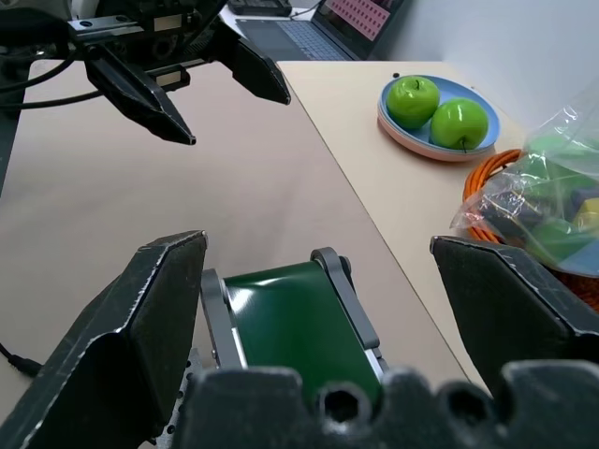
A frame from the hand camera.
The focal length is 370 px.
### Is the spot at pixel (473, 105) nearer the camera than the spot at pixel (32, 391), or is it the reverse?
a. the spot at pixel (473, 105)
b. the spot at pixel (32, 391)
b. the spot at pixel (32, 391)

### Is the spot at pixel (545, 251) nearer the camera than the spot at pixel (475, 322), or is it the reverse?
a. the spot at pixel (475, 322)
b. the spot at pixel (545, 251)
a. the spot at pixel (475, 322)

### Is the spot at pixel (532, 337) nearer the camera than the spot at pixel (227, 344), or is it the reverse?
a. the spot at pixel (227, 344)
b. the spot at pixel (532, 337)
b. the spot at pixel (532, 337)

### The spot at pixel (421, 292): more than 10 inches from the lens or not?
a. Yes
b. No
a. Yes

### Please determine how far apart the spot at pixel (32, 391) and the spot at pixel (532, 337) are.
a. 0.9 inches
b. 1.7 inches
c. 3.2 inches
c. 3.2 inches

### In three-dimensional space, how far apart are the spot at pixel (421, 292) and the spot at pixel (545, 251)?
a. 4.7 inches
b. 9.1 inches
a. 4.7 inches

### Estimate, in the real 3D scene, the distance from the spot at pixel (227, 344) to the spot at pixel (473, 105).
a. 11.8 inches
b. 7.8 inches
c. 17.9 inches
d. 5.1 inches
c. 17.9 inches

